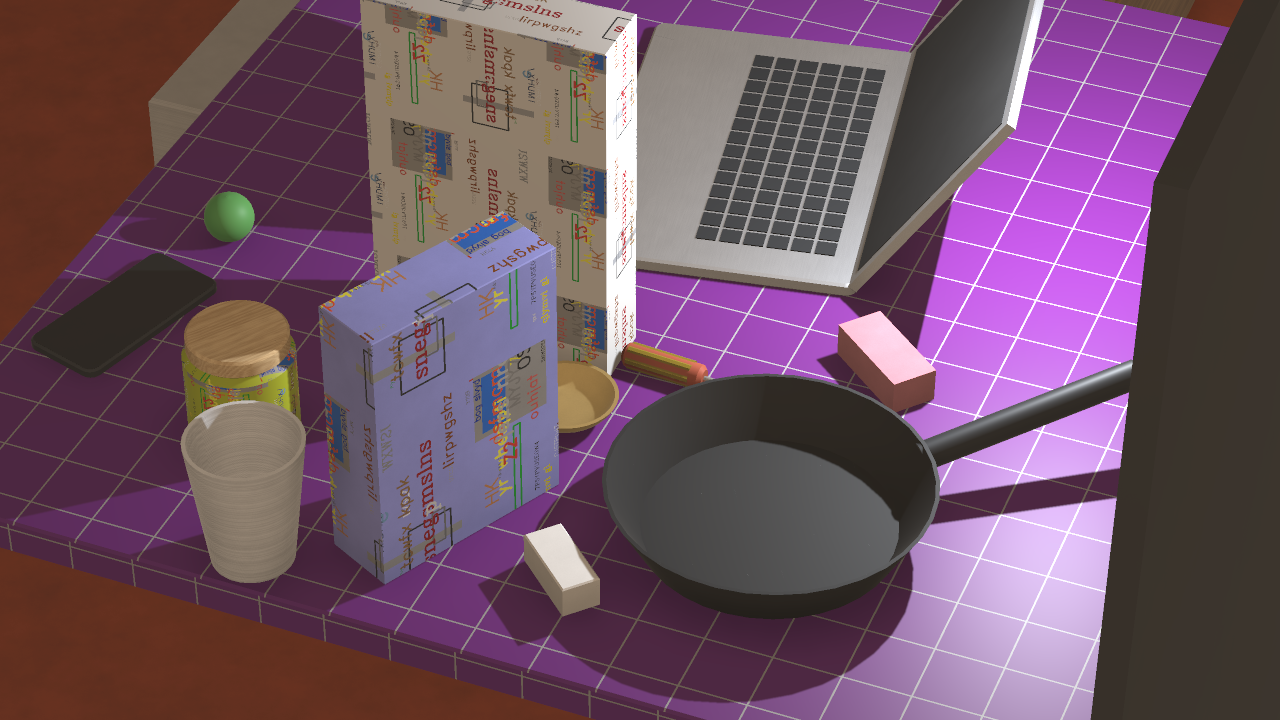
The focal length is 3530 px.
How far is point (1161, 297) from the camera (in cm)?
200.8
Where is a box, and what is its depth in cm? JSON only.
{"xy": [511, 143], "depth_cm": 255.4}
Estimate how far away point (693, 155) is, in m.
2.866
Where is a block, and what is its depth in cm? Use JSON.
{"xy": [562, 569], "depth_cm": 245.6}
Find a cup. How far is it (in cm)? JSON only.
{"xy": [247, 486], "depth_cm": 241.0}
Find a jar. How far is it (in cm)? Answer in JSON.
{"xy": [239, 358], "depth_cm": 252.8}
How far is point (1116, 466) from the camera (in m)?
2.584
